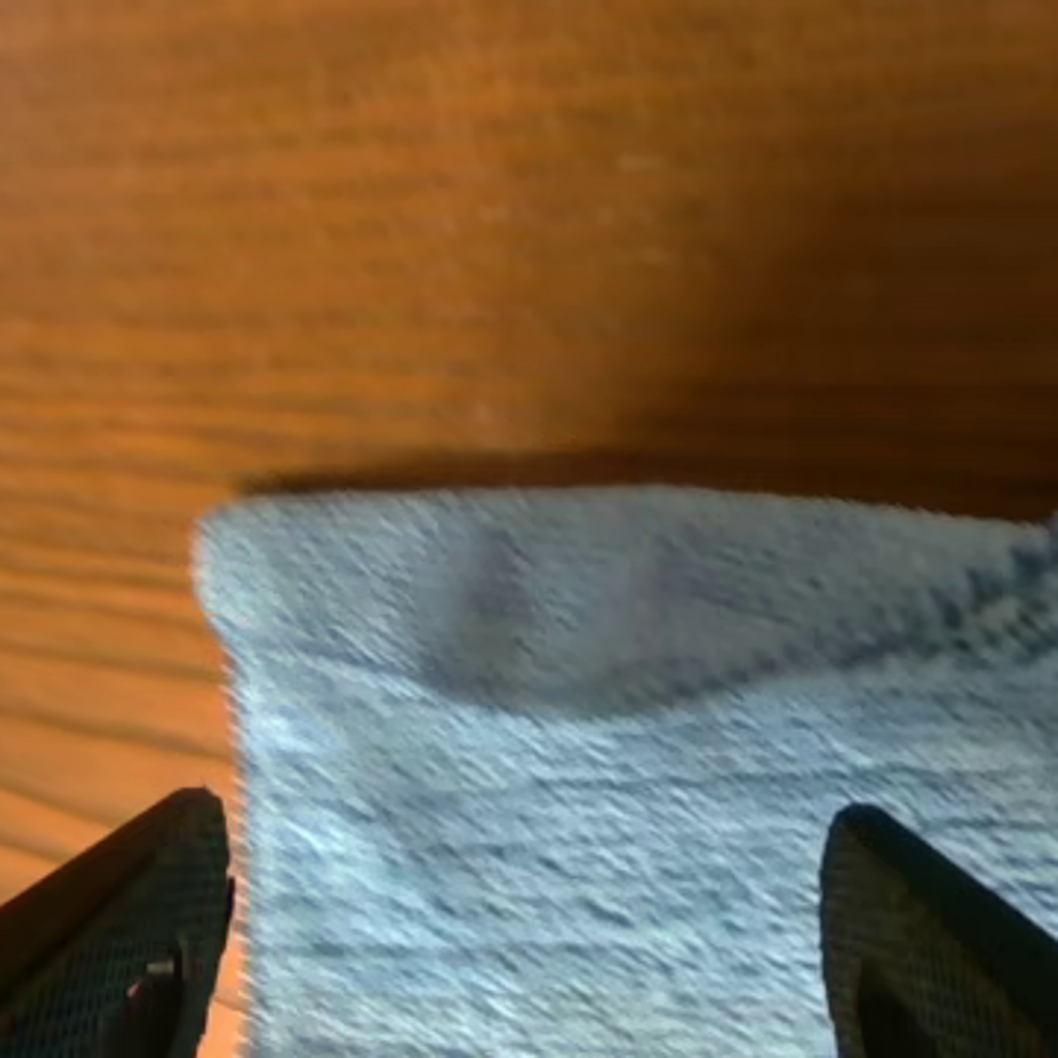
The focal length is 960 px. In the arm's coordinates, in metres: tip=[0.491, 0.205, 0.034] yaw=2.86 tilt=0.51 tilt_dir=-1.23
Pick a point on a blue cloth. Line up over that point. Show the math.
Blue cloth: pixel (586, 686)
Spot straight below the gripper: (610, 772)
Offset right in the picture ≈ -0.004 m
Offset up in the picture ≈ 0.012 m
Picture right, in the arm's axes = (cos(yaw), sin(yaw)) = (cos(2.86), sin(2.86)) = (-0.961, 0.278)
Picture up, in the arm's axes = (-sin(yaw), cos(yaw)) = (-0.278, -0.961)
Move = offset right × picture right + offset up × picture up = -0.004 × (-0.961, 0.278) + 0.012 × (-0.278, -0.961) = (0.001, -0.013) m
Goal = tip + move = (0.491, 0.205) + (0.001, -0.013) = (0.492, 0.192) m
Distance to move = √(0.001² + (-0.013)²) = 0.013 m
Lined up already (within 0.02 m)? 0.013 < 0.02, so yes
